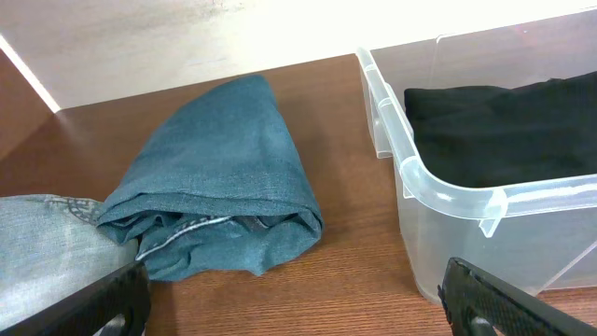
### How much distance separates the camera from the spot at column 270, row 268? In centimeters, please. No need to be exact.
27 cm

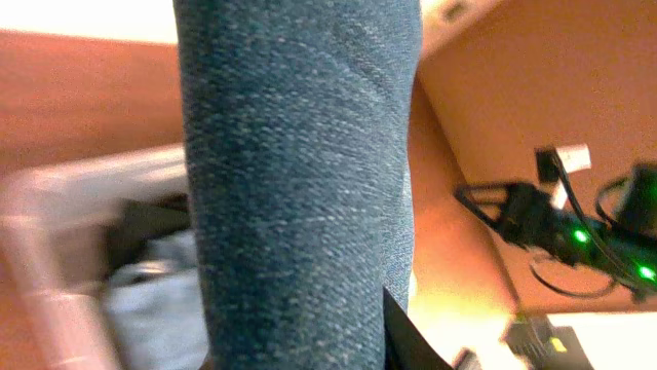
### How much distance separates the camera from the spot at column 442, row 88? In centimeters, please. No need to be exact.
97 cm

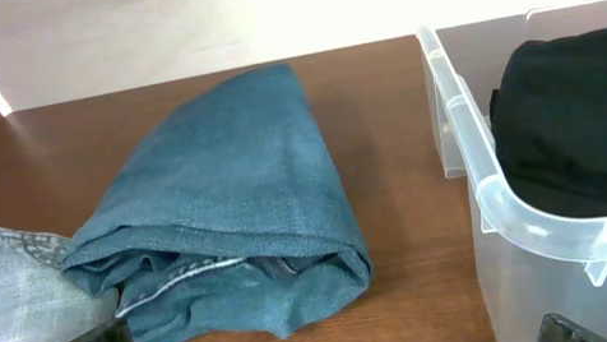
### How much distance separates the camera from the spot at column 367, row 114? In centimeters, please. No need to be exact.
44 cm

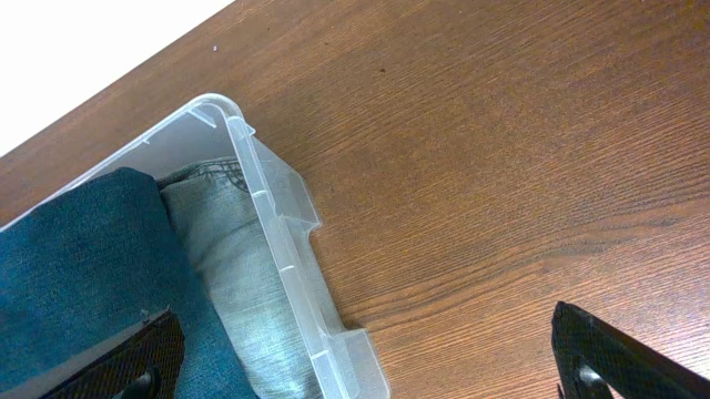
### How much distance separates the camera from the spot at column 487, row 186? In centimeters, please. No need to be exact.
31 cm

